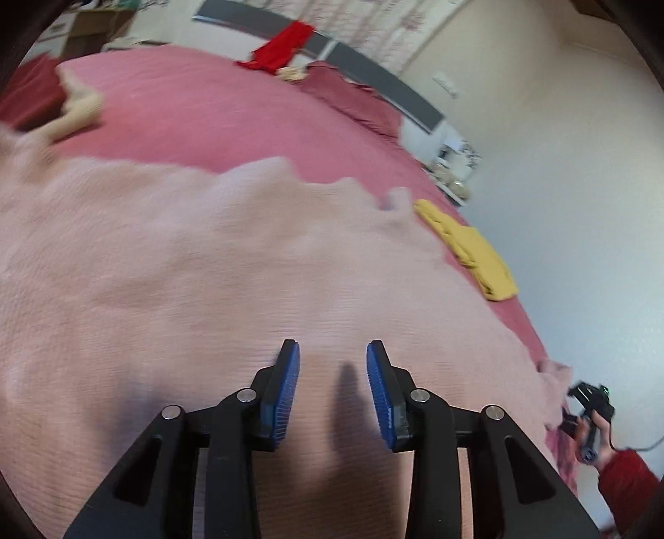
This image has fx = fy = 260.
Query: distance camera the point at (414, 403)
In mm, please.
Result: 71
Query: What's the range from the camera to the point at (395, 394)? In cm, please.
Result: 7.7
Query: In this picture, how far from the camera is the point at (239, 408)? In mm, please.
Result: 66
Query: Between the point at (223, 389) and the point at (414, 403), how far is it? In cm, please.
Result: 7.4
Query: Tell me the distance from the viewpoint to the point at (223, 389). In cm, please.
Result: 9.3
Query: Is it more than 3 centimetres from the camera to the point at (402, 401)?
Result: Yes.
